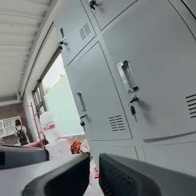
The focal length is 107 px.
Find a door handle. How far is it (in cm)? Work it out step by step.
Location: (128, 76)
Endpoints: (121, 61), (133, 92)
Span in the image = sqrt((133 - 121)**2 + (92 - 61)**2) = 33 px
Physical span ~ 11.1 cm
Distance = focal length * physical span / span in the image = 107 * 11.1 / 33 = 36.0 cm
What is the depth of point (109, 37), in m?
0.376
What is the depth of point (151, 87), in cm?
29.9
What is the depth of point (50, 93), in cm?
288.8
